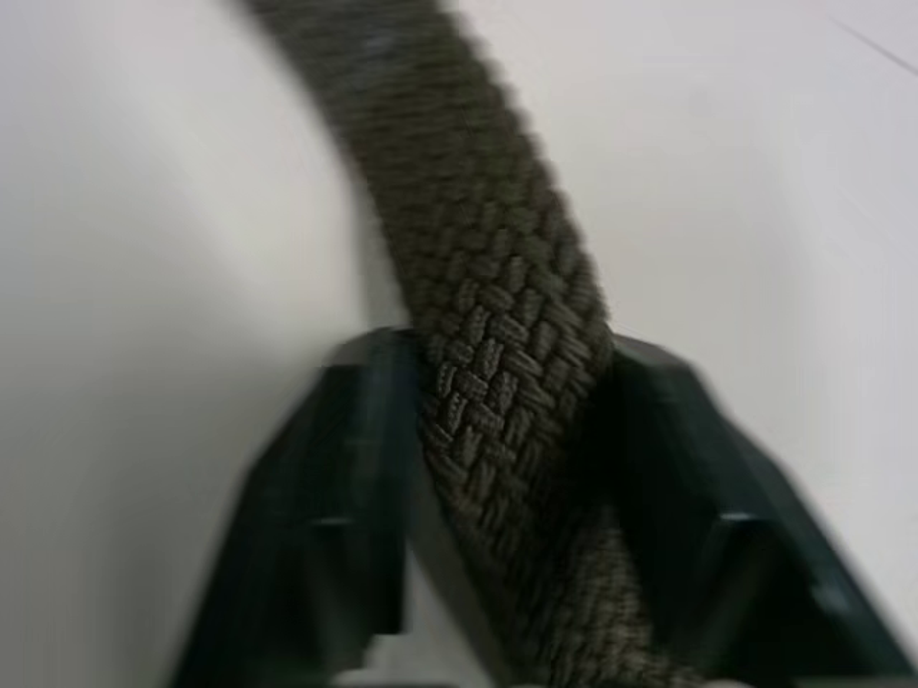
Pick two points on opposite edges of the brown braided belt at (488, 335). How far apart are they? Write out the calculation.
True size: about 2.6 cm
Edge pixels: (426, 359), (599, 293)
Apparent size = sqrt((599 - 426)^2 + (359 - 293)^2) = 185 px
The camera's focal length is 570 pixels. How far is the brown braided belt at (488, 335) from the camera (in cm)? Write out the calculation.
Distance from the camera = focal length * true size / apparent size = 570 * 2.6 / 185 = 8.0 cm
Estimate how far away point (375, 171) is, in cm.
9.0
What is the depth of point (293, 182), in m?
0.11
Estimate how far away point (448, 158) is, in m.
0.09
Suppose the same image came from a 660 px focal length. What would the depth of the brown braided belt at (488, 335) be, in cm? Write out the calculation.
Distance from the camera = focal length * true size / apparent size = 660 * 2.6 / 185 = 9.3 cm
